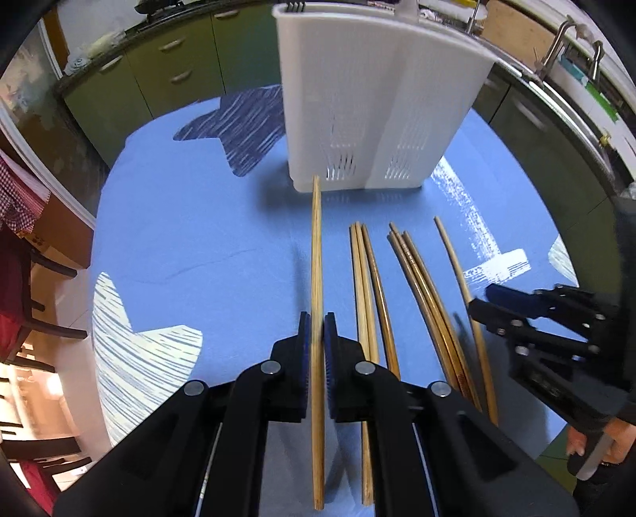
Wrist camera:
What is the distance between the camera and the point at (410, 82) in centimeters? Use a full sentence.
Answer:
The distance from the camera to the point at (410, 82) is 11.3 cm.
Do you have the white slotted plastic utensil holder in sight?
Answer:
yes
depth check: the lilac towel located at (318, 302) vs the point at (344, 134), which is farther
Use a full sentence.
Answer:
I don't see any lilac towel in this image.
